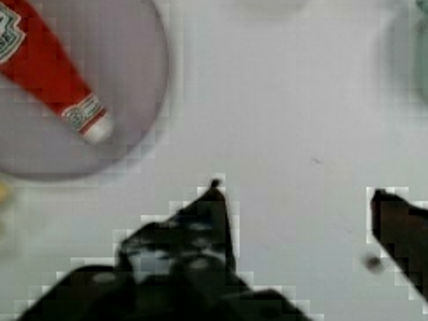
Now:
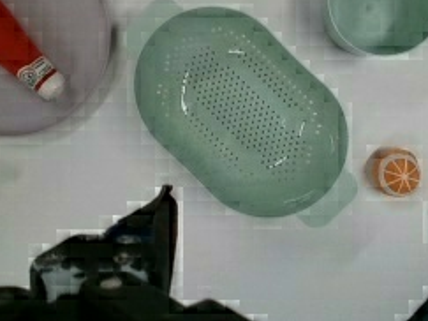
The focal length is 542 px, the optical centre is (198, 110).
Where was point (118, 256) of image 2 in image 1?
on the gripper
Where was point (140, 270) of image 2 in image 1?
on the gripper
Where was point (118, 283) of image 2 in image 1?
on the gripper
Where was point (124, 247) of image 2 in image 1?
on the gripper
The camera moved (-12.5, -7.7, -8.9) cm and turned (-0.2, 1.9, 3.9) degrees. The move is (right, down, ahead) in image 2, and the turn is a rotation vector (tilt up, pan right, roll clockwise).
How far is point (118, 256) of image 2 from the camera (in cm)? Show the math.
Same point in image 1: it moves with the camera, so can't triangulate
Depth ≈ 11.1 cm
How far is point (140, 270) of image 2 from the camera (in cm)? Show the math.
Same point in image 1: it moves with the camera, so can't triangulate
Depth ≈ 10.8 cm
